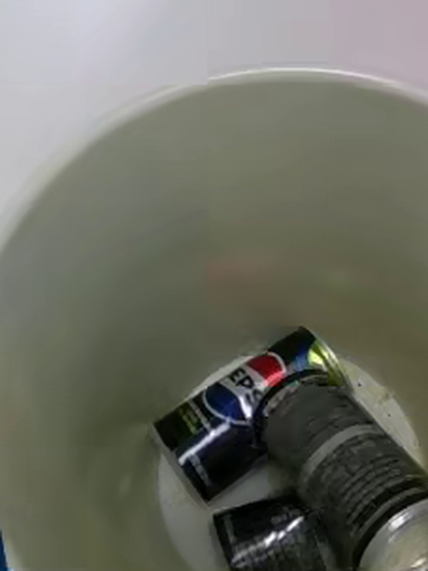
| camera-to-can at (361, 485) distance | 31.9 centimetres |
| measured depth of the point at (157, 78) | 55.2 centimetres |
| the point at (76, 287) depth | 29.0 centimetres |
| the point at (312, 490) vs the point at (42, 217) nearer | The point at (42, 217) |
| camera-to-point at (32, 426) distance | 27.5 centimetres |
| the point at (291, 489) depth | 40.4 centimetres |
